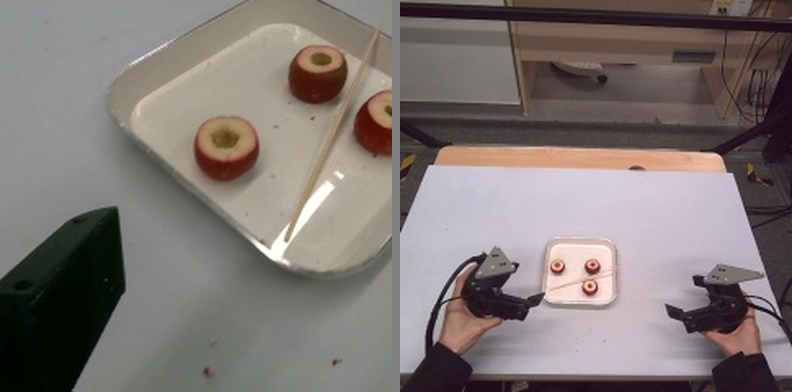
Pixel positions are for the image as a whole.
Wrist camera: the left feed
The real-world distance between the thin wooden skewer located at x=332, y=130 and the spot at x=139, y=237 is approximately 10.7cm.
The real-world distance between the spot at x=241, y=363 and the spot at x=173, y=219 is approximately 6.7cm.
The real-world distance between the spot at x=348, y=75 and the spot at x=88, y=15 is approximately 17.0cm.
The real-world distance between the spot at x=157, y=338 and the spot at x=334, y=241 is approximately 8.2cm.
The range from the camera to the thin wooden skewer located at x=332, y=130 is 19.3cm.
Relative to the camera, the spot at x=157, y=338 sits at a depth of 14.9cm.
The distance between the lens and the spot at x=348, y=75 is 22.3cm.
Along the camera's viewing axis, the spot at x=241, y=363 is 14.2cm out.
